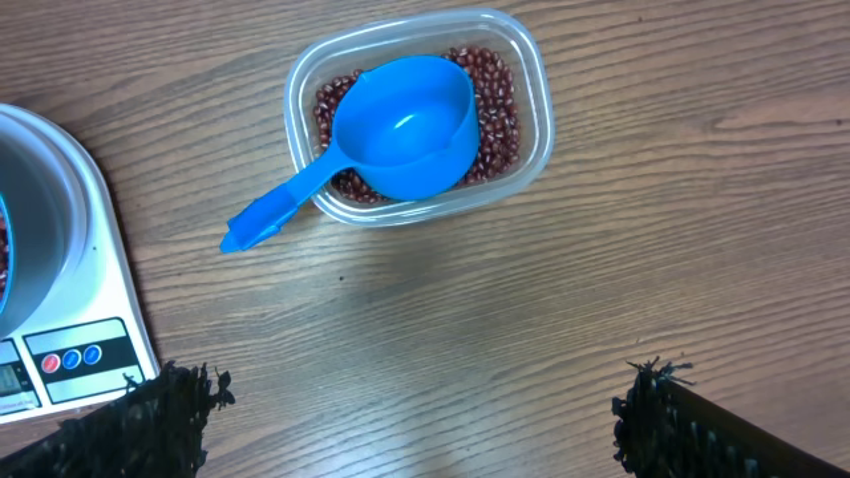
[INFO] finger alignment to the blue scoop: left by 1 cm / up by 2 cm
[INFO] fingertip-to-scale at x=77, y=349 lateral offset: left by 25 cm
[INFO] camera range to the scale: 30 cm
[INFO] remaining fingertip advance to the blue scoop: 24 cm
